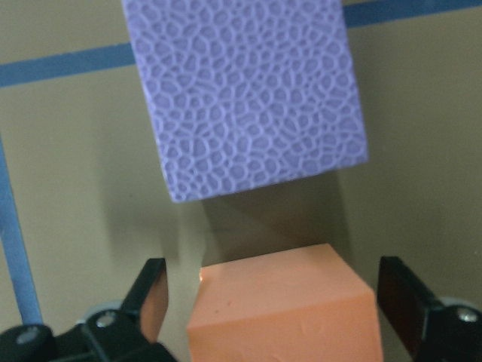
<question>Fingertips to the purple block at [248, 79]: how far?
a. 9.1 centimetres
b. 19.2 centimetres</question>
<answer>a</answer>
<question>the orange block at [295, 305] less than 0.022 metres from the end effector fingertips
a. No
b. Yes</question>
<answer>a</answer>
